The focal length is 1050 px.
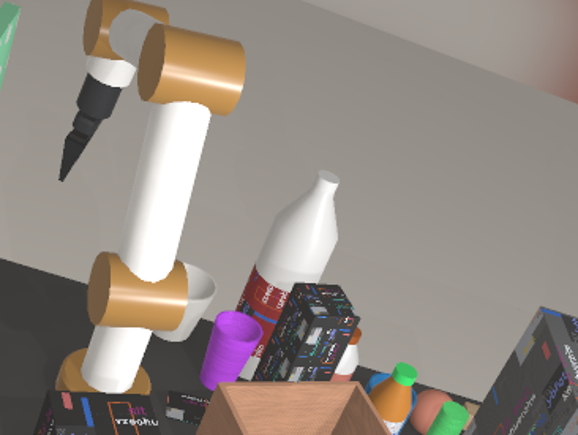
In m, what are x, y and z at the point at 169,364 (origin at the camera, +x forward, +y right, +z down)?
(1.409, -0.160, 0.198)

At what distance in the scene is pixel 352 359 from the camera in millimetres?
1388

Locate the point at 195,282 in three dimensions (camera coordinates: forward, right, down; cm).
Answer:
(148.1, -13.2, 9.2)

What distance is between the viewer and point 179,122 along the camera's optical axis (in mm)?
1145

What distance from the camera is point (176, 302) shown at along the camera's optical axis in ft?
3.963

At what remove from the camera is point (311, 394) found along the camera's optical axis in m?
1.289

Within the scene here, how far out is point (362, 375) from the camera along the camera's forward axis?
154.7 centimetres

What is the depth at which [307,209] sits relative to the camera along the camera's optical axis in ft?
4.379

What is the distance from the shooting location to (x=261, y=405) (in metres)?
1.263

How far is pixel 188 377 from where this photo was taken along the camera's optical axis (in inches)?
55.15

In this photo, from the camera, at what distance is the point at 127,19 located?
1352 millimetres
